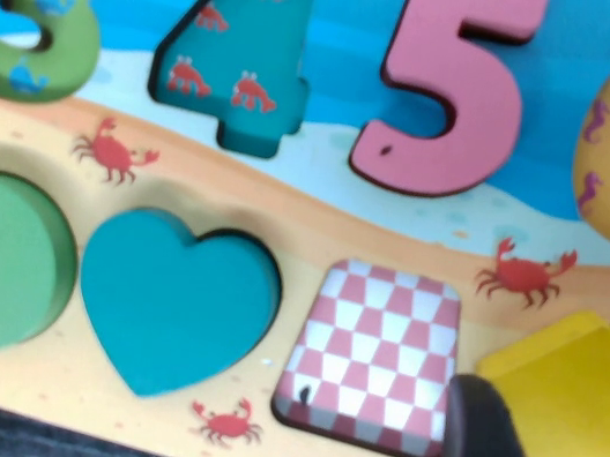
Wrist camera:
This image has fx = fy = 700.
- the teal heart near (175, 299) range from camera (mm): 85
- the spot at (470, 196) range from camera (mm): 86
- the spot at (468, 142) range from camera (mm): 82
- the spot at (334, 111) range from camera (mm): 86
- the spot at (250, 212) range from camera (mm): 88
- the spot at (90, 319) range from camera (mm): 87
